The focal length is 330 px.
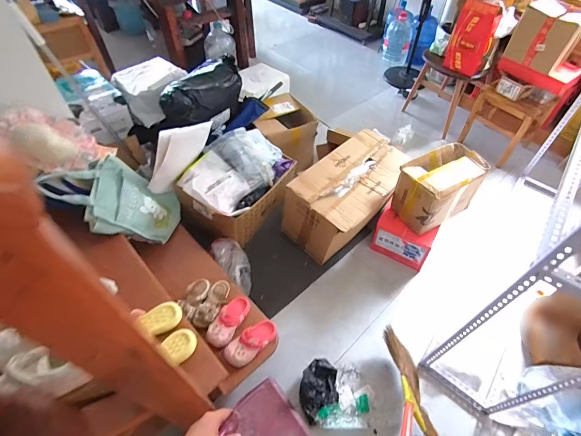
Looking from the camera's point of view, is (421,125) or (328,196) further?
(421,125)

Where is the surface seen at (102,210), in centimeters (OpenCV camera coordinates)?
(-72.3, -2.9, 136.8)

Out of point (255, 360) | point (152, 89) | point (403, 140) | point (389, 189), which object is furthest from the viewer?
point (403, 140)

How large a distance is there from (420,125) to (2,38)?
2.430 metres

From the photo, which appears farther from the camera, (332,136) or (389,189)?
(332,136)

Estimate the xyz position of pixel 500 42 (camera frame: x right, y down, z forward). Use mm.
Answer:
(1399, -1168, 2058)

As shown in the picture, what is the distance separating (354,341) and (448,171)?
875 mm

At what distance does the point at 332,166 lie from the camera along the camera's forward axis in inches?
64.94

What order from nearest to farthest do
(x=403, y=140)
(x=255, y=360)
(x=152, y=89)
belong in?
(x=255, y=360)
(x=152, y=89)
(x=403, y=140)

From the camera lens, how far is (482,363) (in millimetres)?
1367

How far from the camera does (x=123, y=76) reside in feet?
6.239

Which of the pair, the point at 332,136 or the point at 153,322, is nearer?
the point at 153,322

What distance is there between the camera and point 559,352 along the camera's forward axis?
131.9cm

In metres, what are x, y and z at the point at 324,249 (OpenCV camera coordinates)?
(0.168, 0.153, 1.578)

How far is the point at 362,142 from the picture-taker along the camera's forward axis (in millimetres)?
1750

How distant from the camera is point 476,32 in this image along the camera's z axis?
1.923 m

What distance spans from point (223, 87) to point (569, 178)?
1.564 meters

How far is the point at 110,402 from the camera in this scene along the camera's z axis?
2.463 ft

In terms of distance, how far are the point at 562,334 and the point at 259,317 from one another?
4.308 feet

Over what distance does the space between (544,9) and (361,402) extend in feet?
7.192

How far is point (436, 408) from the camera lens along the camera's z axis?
1.298 m

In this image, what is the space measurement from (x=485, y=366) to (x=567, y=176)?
884 millimetres

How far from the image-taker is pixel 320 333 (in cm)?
151.7
